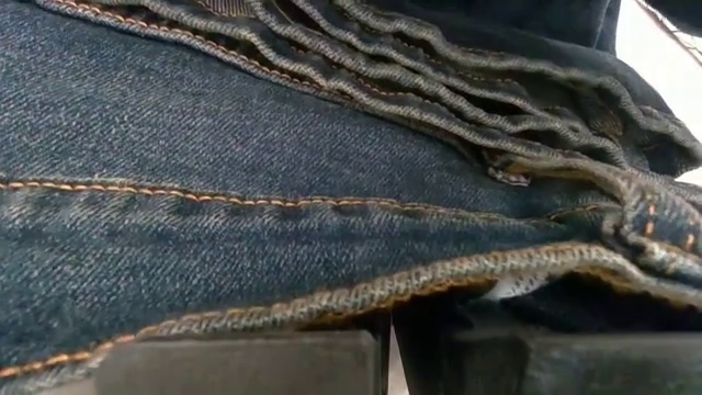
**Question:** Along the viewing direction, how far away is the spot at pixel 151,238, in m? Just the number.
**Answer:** 0.088

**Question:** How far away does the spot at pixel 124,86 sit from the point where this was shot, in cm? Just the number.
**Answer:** 11.1

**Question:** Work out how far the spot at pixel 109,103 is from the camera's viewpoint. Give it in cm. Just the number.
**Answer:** 10.7

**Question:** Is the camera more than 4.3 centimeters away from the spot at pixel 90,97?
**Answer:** yes

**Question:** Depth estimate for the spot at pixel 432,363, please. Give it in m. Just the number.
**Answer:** 0.064

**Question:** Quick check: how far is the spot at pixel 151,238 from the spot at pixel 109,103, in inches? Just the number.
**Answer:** 2.0

